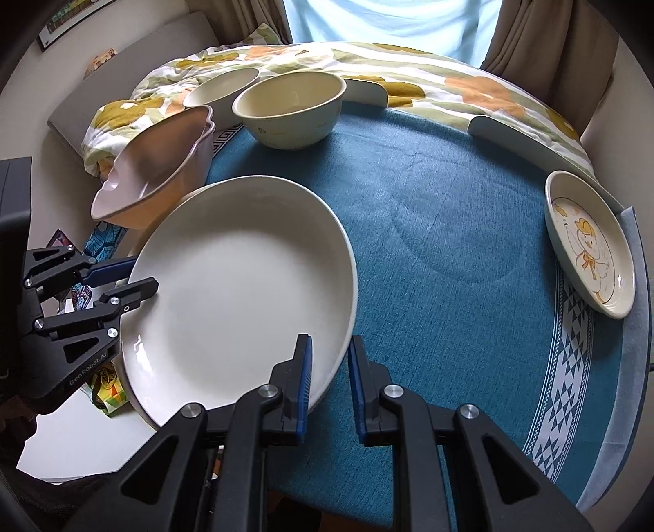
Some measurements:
### What's the straight distance from the flowered quilt at (409, 74) over to the surface at (484, 311) in centimetres?
Approximately 84.3 centimetres

### Give me the range from the camera to the surface at (410, 294). Answer in centimetres.
Approximately 16.9 centimetres

### Which has more distance from the camera: the surface at (484, 311) or the flowered quilt at (409, 74)?
The flowered quilt at (409, 74)

### Is the surface at (376, 341) more in the foreground than the surface at (360, 379)? (Y/N)
N

### closer to camera: the surface at (302, 348) or the surface at (422, 264)?
The surface at (302, 348)

### What distance is the surface at (246, 140) from the camera at in centimetres?
Approximately 25.5 centimetres

